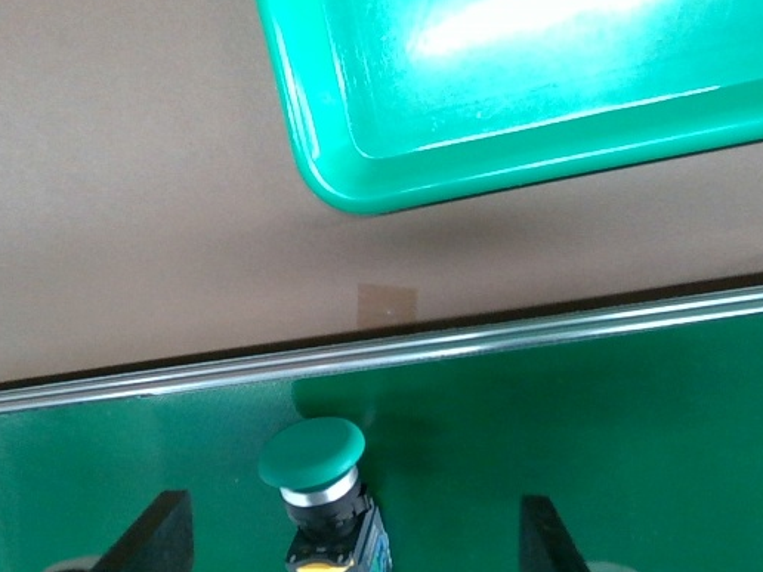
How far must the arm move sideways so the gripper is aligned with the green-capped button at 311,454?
left by 2.0 cm
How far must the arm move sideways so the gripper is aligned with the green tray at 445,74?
right by 3.2 cm
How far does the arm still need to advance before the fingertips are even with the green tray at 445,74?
9.8 cm
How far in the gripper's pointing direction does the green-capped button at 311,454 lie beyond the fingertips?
4.2 cm
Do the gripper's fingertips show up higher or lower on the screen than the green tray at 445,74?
lower
